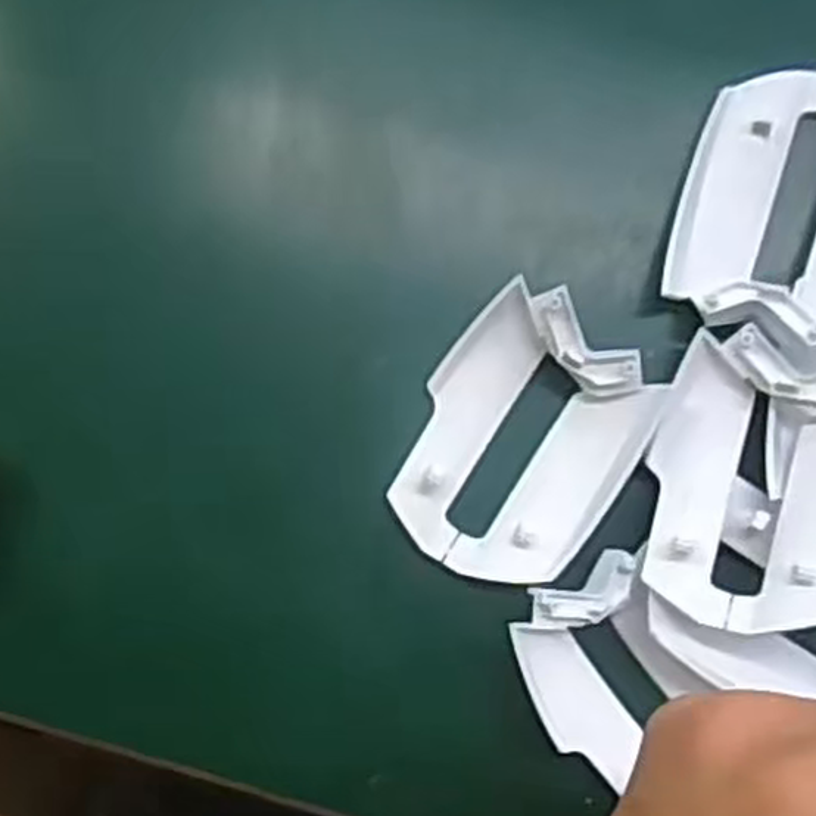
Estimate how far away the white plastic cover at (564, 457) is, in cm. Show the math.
Opposite edges: (570, 297), (410, 539)
Real size ≈ 8.5 cm
Size in pixels = √((570 - 410)² + (539 - 297)²) = 290 px
Focal length ≈ 1080 px
Depth = focal length · real size / size in pixels = 1080 · 8.5 / 290 = 31.7 cm
